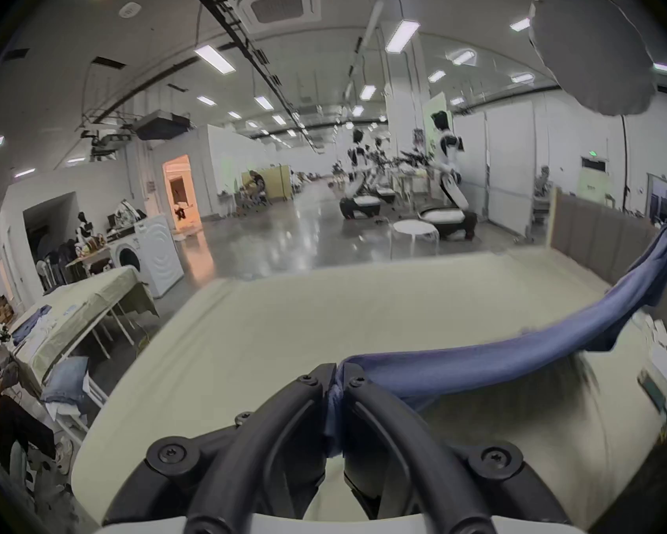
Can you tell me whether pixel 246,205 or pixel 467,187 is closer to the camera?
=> Going with pixel 467,187.
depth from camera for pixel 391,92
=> Somewhere near 463cm.
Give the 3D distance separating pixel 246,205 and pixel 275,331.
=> The distance is about 690cm.
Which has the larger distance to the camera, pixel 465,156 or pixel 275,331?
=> That's pixel 465,156.
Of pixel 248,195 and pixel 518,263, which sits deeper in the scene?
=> It would be pixel 248,195.
